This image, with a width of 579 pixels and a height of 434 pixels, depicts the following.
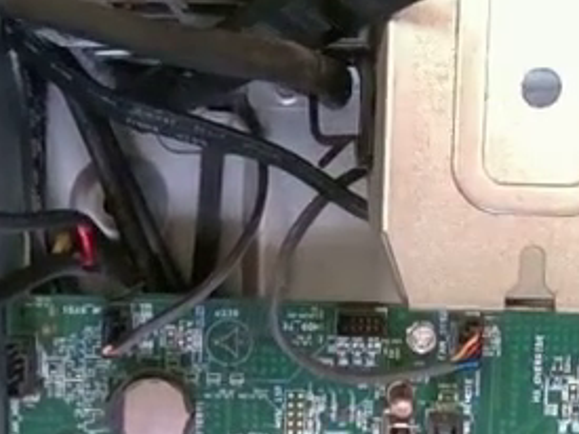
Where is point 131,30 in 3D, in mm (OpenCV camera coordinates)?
(-24, -28, 127)

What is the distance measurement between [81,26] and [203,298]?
0.337 ft

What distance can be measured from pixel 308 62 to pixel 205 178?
0.102m

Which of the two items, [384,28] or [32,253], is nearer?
[384,28]

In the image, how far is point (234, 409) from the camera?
21.6 cm

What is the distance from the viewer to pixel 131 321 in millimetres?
217

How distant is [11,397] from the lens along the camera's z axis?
8.25 inches

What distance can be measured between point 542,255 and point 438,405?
9.2 cm

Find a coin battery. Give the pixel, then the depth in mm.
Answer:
(156, 409), 212 mm

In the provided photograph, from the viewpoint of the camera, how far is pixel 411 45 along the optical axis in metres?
0.133

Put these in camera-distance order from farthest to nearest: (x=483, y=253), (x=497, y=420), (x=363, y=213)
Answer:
(x=497, y=420)
(x=363, y=213)
(x=483, y=253)

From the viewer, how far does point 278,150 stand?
0.562 feet

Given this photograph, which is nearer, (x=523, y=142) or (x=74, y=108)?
(x=523, y=142)

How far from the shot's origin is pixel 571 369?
0.213 m

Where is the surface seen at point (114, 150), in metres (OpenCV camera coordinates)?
(-0.046, -0.017, 0.221)

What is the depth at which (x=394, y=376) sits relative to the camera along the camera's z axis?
0.697 feet

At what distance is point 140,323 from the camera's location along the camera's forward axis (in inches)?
8.54

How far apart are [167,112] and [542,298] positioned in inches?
3.24
